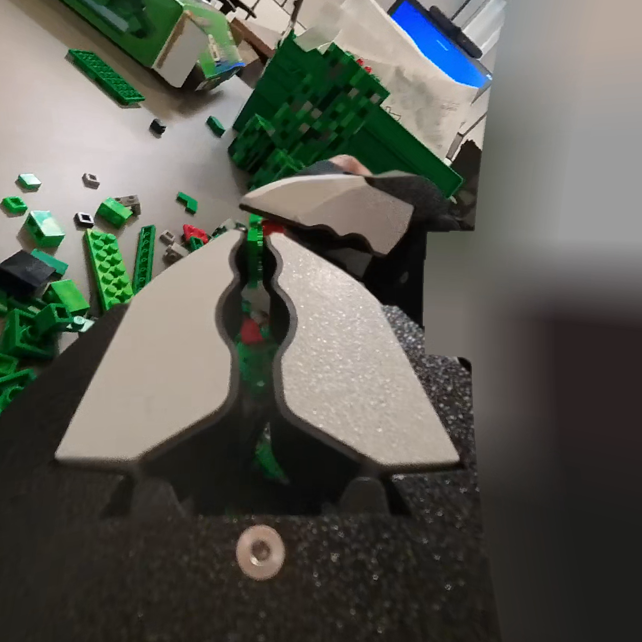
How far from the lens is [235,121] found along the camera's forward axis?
0.468m

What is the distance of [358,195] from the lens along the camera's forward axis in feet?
0.550

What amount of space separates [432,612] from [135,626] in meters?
0.032

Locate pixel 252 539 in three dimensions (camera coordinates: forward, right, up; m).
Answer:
(0.055, -0.009, -0.027)

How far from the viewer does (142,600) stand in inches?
1.87

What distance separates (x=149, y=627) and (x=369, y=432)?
0.040 meters

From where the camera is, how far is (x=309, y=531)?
56 mm

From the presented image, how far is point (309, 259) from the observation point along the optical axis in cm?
11.2

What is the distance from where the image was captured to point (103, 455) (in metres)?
0.062

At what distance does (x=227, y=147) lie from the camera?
0.414m

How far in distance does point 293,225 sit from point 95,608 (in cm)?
12.5

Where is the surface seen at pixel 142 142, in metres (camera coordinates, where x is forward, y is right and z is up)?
(0.295, -0.143, 0.144)

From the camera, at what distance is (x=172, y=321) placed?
3.42 inches

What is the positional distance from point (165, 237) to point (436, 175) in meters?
0.394

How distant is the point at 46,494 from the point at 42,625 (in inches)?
0.70

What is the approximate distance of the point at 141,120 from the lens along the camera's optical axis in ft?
1.035

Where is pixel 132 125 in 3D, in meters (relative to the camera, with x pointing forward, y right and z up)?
(0.299, -0.155, 0.161)
